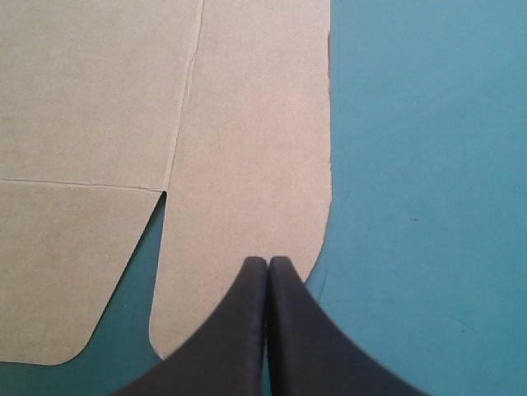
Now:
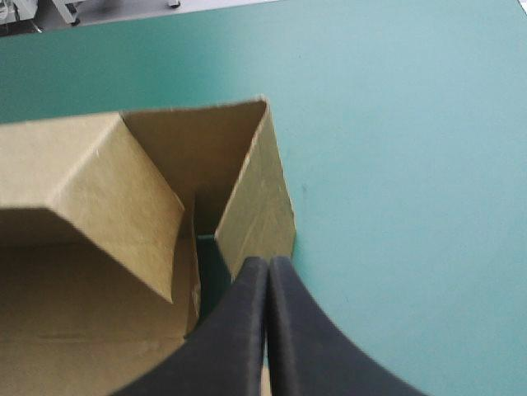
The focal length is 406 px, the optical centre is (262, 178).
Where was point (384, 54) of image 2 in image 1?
out of view
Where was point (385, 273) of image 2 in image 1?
[378, 65]
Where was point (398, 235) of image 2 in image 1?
[400, 25]
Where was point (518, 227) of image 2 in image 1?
out of view
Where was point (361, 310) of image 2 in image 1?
[340, 103]
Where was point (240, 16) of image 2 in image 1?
out of view
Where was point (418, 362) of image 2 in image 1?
[404, 164]
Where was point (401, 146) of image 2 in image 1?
out of view
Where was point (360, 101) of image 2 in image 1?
out of view
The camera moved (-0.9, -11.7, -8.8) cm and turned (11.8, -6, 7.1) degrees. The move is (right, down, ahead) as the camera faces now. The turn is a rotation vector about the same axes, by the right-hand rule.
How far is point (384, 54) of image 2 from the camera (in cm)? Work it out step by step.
In image 1: out of view, so can't triangulate
Depth ≈ 53.8 cm
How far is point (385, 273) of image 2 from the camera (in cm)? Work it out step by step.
In image 1: (378, 65)
Lens distortion: small
Corrected for the turn = (378, 65) rotated by (-11.8, 6, -7.1) degrees = (410, 133)
Shift in y = 133 - 273 = -140 px
Pixels from centre = 133 - 178 = -45 px
Depth = (focal length * move down - pixels from centre * move ahead) / shift = (406 * (-11.7) - (-45) * (-8.8)) / (-140) = (-4750.2 - 396) / (-140) = -5146.2 / (-140) = 36.8 cm
